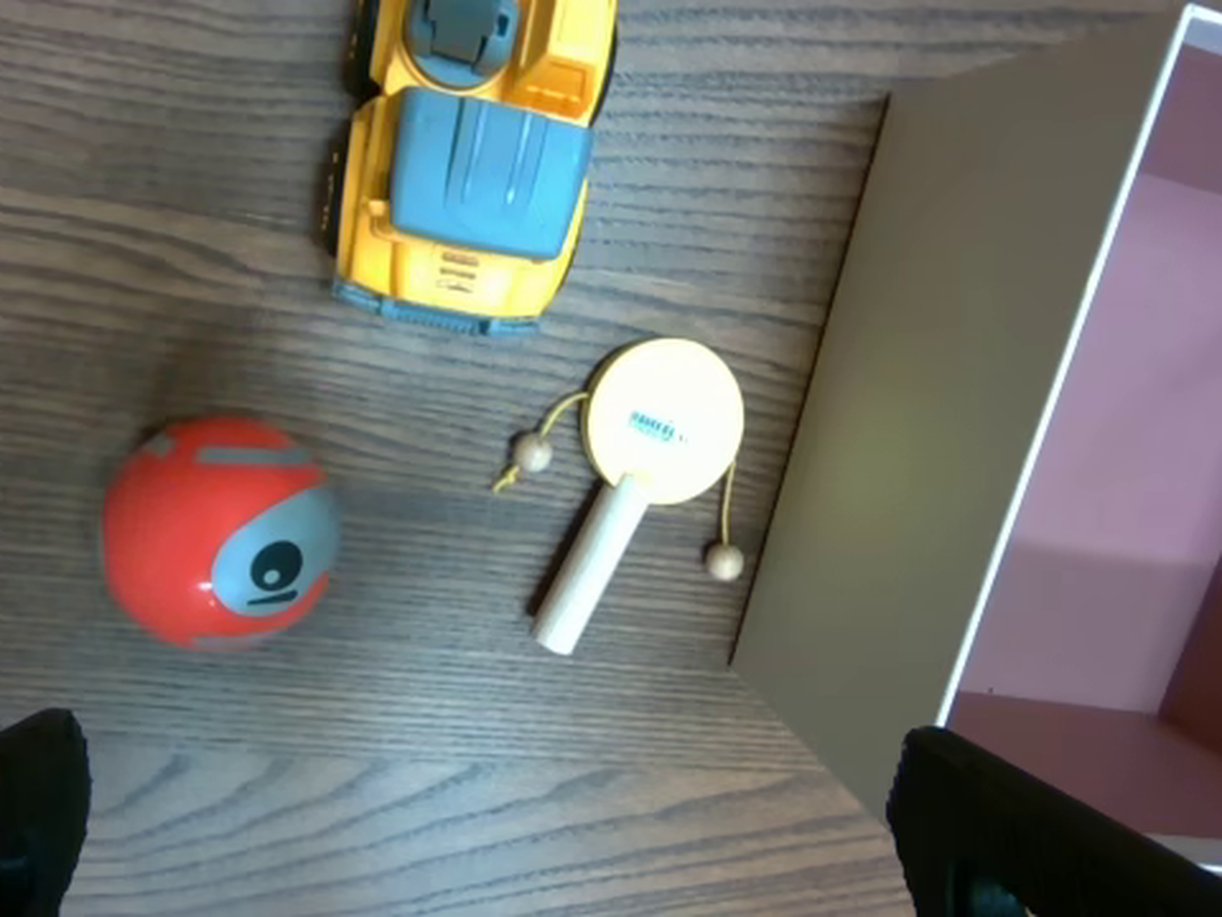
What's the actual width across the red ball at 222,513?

Approx. 5.3 centimeters

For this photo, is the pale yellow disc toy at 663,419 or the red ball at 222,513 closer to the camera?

The red ball

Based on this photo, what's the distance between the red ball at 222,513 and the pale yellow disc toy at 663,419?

Approx. 13.0 centimeters

